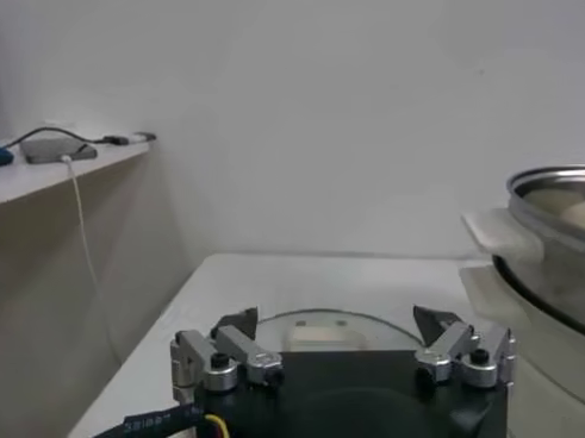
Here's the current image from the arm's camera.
Q: distance between the surface at (x=143, y=412) and the surface at (x=39, y=136) (cm)? Answer: 41.4cm
Camera distance of the surface at (x=39, y=136) (cm)? Answer: 57.3cm
Compute the depth of the surface at (x=199, y=256) in camera coordinates. In cm, please. Answer: 78.0cm
If you stretched a string from the surface at (x=130, y=379) straight to the surface at (x=515, y=208), how long would it be (cm)? Answer: 42.7cm
I need to know which is nearer the camera, the surface at (x=156, y=281) or the surface at (x=143, y=412). Answer: the surface at (x=143, y=412)
What is the depth value of the surface at (x=32, y=99) (cm)? Answer: 73.9cm
If I'm looking through this camera, how far away is the surface at (x=130, y=379) (cm)? Answer: 43.8cm
